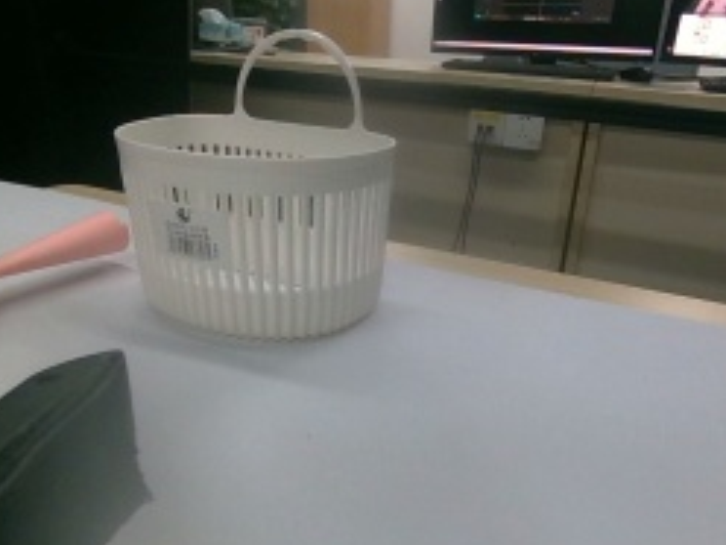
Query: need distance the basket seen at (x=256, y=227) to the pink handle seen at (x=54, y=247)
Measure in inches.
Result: Roughly 6.2 inches
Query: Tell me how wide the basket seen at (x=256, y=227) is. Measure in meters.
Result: Roughly 0.143 meters
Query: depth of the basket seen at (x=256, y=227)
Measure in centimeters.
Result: Roughly 31.4 centimeters
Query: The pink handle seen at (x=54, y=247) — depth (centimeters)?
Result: Roughly 38.9 centimeters
